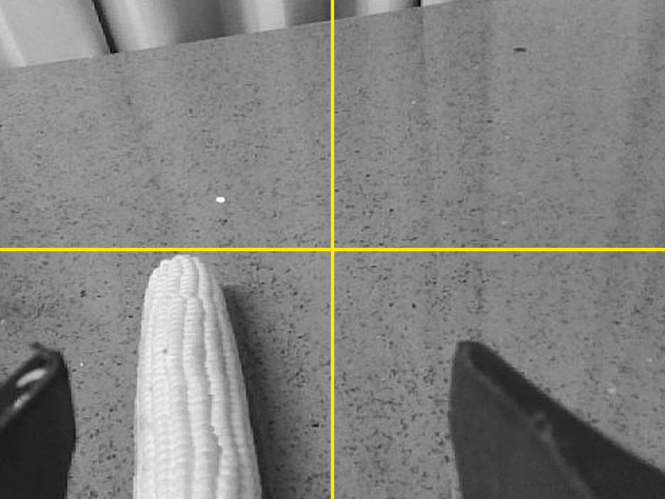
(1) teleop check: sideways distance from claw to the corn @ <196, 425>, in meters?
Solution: Seen from the wrist camera, the corn @ <196, 425> is offset from the fingertips by 0.022 m to the left.
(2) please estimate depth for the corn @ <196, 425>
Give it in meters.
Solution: From where the picture was taken, the corn @ <196, 425> is about 0.277 m away.
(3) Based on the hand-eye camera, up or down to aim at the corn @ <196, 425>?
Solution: In the camera picture, the jaws need to travel toward the corn @ <196, 425> by going down.
